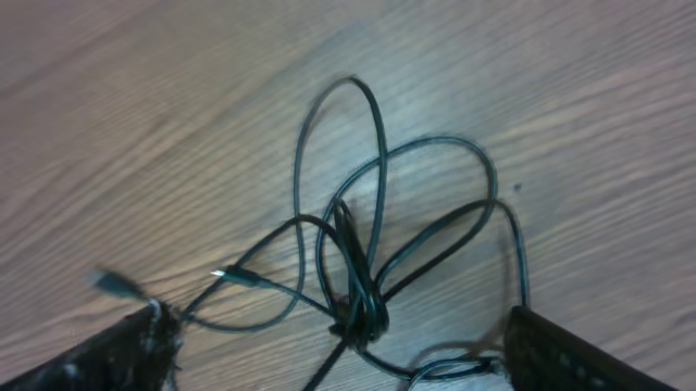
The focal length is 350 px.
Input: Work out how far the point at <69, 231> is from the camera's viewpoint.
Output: Approx. 30.8 centimeters.
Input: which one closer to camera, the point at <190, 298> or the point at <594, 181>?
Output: The point at <594, 181>.
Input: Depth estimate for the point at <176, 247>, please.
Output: Approx. 29.2 centimeters.
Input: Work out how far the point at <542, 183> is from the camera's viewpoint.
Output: Approx. 25.3 centimeters.
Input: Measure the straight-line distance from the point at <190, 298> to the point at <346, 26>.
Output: Approx. 25.3 centimeters.
